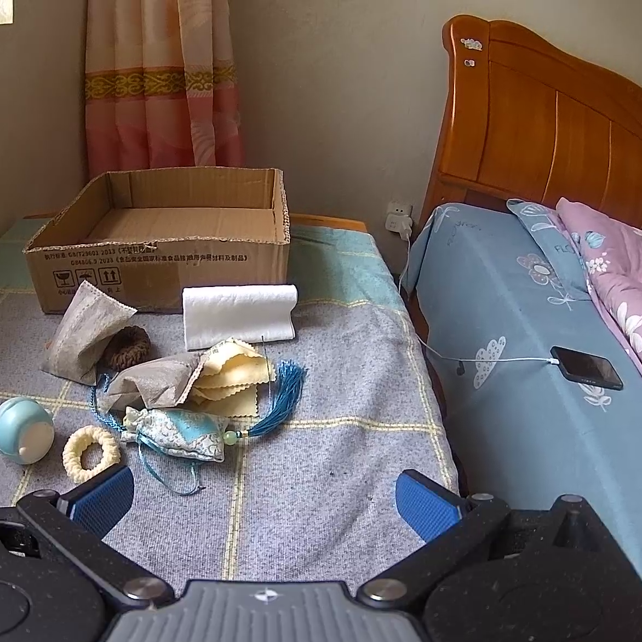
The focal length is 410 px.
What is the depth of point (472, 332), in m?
0.792
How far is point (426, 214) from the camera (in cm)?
109.3
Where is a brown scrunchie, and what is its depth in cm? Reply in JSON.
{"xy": [129, 347], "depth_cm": 32.2}
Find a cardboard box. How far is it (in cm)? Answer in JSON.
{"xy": [239, 211], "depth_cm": 53.0}
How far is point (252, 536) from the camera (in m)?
0.233
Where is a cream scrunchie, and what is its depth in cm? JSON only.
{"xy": [89, 434], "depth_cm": 26.2}
